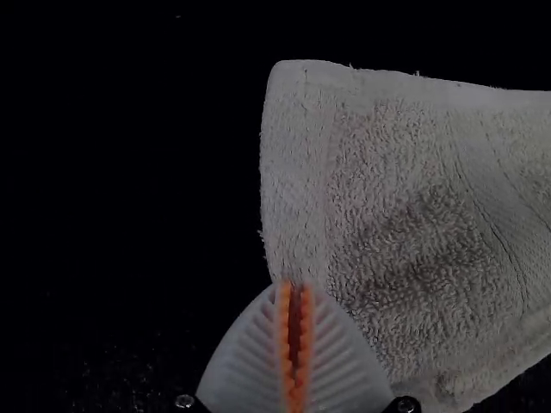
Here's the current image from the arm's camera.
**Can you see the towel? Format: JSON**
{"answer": true}

